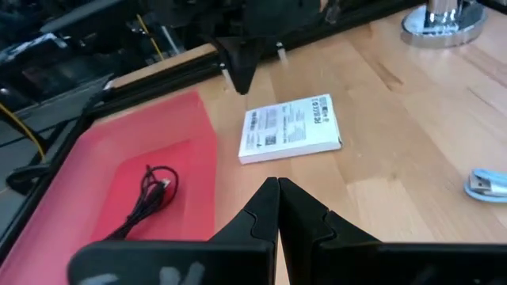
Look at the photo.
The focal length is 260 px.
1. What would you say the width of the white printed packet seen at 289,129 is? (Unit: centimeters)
12.1
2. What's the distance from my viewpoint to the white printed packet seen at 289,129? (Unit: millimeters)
319
